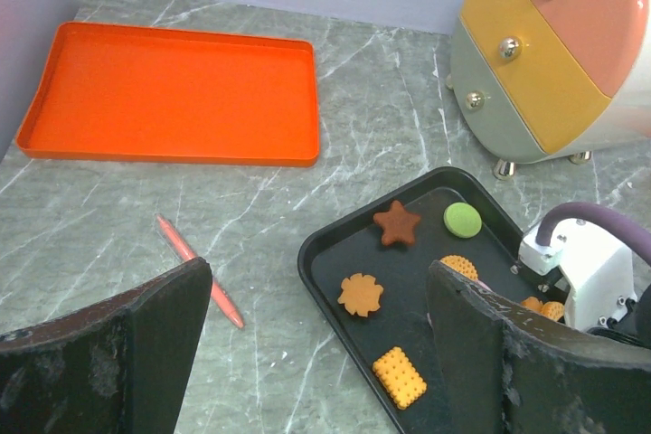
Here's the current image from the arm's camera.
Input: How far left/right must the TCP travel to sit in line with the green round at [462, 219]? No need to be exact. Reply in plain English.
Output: Seen from the wrist camera, the green round at [462, 219] is offset from the fingertips by 6 in right.
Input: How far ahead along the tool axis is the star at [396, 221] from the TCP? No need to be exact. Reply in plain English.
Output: Along the tool axis, the star at [396, 221] sits beyond the tool tip by 7 in.
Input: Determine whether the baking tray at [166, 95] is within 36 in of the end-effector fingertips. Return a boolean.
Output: True
